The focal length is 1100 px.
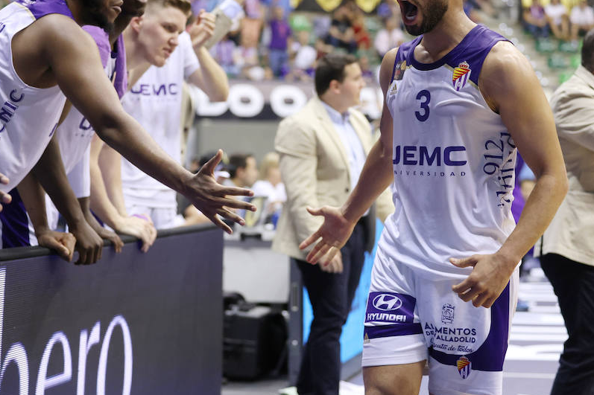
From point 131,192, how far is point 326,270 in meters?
1.06

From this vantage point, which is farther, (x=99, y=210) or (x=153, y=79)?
(x=153, y=79)

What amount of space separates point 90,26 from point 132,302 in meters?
1.24

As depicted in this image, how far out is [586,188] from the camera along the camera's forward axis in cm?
467

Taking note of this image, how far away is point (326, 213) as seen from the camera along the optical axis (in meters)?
3.51

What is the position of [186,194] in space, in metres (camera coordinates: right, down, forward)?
(-0.29, -0.01, 2.92)

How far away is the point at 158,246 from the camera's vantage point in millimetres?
4719

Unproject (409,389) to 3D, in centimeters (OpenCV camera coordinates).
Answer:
(32, 55, 315)

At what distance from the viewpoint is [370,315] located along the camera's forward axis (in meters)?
3.26

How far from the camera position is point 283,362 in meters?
7.74

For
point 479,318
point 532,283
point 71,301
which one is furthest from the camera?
point 532,283

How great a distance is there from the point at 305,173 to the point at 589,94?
5.98 feet

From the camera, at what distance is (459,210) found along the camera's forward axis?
10.5ft

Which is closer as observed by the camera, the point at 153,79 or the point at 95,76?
the point at 95,76

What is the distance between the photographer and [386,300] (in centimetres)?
324

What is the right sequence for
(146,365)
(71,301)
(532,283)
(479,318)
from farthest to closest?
(532,283)
(146,365)
(71,301)
(479,318)

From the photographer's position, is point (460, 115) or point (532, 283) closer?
point (460, 115)

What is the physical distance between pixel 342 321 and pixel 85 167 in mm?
2147

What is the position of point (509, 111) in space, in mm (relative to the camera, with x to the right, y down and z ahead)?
(603, -245, 3116)

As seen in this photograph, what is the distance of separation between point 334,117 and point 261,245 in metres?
2.18

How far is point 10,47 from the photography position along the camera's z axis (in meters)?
3.37

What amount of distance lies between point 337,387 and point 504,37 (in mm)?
2978

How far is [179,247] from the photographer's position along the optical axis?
196 inches
